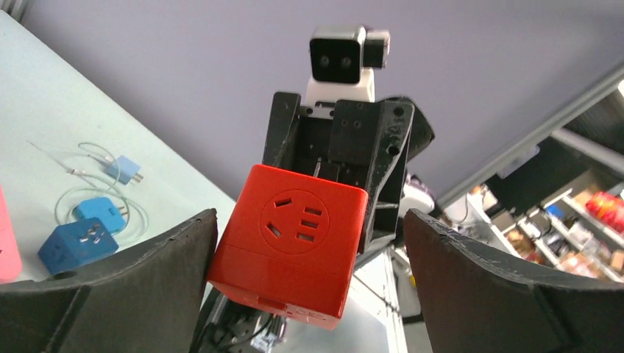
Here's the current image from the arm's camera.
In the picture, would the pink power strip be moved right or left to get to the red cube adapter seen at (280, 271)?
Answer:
Right.
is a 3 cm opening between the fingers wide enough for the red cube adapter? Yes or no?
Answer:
No.
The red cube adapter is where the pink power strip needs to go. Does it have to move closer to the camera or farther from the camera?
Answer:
Closer.
